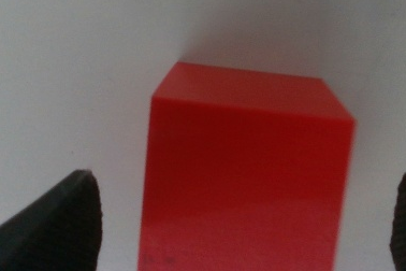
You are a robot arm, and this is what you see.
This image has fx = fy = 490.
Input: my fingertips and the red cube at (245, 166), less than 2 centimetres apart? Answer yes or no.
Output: yes
